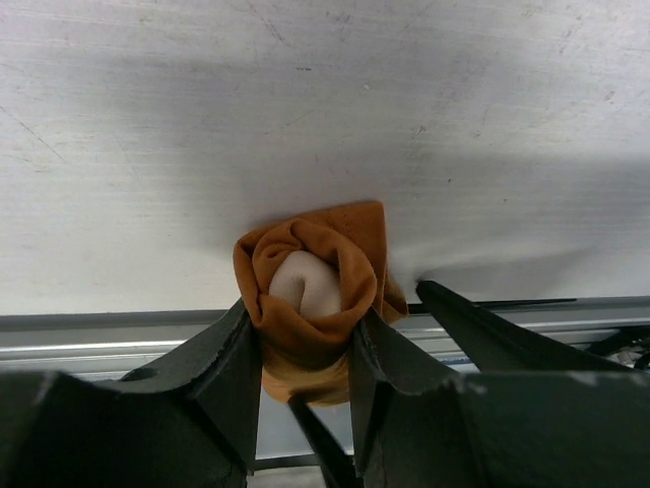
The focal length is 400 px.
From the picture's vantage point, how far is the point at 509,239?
0.157 metres

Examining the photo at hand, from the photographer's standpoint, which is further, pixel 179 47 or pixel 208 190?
pixel 208 190

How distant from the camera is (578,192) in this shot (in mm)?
136

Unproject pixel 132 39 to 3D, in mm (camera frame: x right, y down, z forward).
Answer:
(-37, -41, 77)

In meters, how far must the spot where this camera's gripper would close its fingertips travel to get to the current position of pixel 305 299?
0.029

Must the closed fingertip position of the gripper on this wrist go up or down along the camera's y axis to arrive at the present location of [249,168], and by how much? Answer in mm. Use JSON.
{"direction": "up", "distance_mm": 39}

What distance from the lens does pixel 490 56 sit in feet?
0.291

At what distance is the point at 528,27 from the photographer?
0.084 metres

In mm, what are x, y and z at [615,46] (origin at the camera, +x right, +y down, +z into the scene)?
(67, -46, 90)

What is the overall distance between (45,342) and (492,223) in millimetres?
215

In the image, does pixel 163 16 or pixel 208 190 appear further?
pixel 208 190

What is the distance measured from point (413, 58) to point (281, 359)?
91mm

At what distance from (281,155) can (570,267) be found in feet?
0.498

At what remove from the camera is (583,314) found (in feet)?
0.795

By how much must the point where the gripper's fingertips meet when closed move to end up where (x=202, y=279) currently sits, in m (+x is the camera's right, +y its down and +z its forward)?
(-0.042, -0.005, 0.008)

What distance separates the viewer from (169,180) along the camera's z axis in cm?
11.1

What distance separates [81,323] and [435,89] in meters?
0.192

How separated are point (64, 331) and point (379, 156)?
18.2 centimetres

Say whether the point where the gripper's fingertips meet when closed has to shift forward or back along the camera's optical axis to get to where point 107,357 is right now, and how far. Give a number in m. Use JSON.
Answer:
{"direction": "forward", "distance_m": 0.068}

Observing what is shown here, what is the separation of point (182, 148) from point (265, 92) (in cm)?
2.7

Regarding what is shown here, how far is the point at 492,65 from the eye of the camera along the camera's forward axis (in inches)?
3.57

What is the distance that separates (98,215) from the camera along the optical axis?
0.391 ft

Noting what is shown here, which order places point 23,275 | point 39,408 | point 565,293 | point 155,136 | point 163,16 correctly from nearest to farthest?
point 39,408
point 163,16
point 155,136
point 23,275
point 565,293

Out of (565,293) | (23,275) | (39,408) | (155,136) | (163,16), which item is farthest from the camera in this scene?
(565,293)

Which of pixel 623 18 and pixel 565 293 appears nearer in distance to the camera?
pixel 623 18

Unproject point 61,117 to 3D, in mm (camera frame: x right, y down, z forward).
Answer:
(-60, -30, 90)

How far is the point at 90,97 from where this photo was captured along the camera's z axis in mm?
87
